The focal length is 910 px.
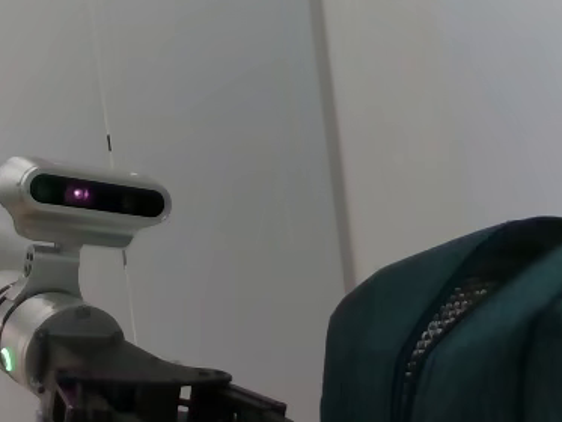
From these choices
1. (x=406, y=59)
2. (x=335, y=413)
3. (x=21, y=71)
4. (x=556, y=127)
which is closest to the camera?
(x=335, y=413)

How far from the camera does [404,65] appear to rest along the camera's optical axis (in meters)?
1.25

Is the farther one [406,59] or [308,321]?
[308,321]

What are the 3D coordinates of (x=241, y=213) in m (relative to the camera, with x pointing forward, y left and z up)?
(1.552, 0.067, -0.004)

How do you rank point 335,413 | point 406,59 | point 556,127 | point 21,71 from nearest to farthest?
point 335,413 < point 556,127 < point 406,59 < point 21,71

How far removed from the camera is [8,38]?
4.894 ft

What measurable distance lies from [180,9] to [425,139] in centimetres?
55.0

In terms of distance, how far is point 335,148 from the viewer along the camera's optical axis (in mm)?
1563

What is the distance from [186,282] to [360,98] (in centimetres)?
42.4

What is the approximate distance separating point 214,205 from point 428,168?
457 millimetres

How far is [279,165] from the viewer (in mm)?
1564

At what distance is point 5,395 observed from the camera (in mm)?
1475

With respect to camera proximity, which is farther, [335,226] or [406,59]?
[335,226]

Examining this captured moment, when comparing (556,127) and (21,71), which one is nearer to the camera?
(556,127)

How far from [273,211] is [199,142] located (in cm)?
17.2

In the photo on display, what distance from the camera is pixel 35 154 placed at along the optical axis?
58.92 inches

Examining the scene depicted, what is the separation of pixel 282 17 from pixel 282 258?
16.28 inches

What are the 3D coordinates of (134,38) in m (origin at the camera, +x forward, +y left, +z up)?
(1.528, 0.243, 0.287)

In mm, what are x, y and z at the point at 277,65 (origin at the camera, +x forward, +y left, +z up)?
(1567, 5, 249)

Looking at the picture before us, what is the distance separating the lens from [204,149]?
154.4cm

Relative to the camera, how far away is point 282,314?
155.9 centimetres

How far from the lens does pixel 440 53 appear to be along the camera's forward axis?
1.13 m

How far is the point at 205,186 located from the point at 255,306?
223 mm
